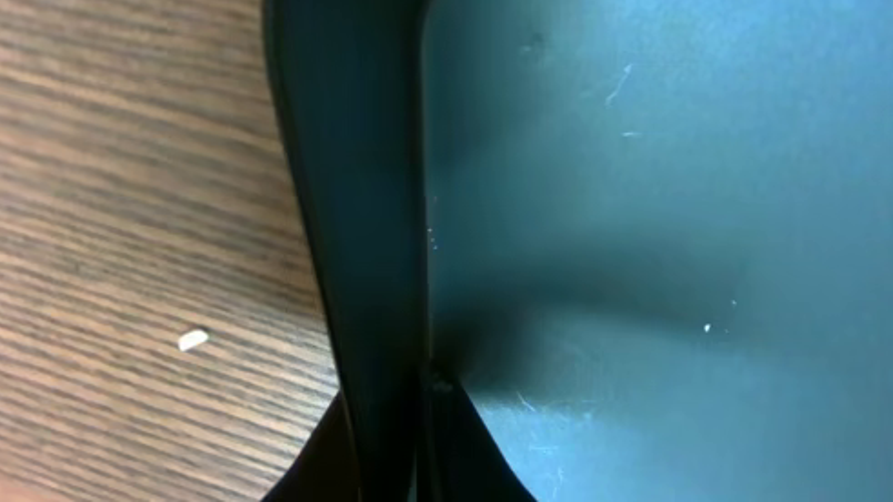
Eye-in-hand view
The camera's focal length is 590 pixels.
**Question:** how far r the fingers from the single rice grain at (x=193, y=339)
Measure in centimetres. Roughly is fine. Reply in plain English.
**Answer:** The Euclidean distance from the gripper fingertips to the single rice grain at (x=193, y=339) is 4 centimetres.

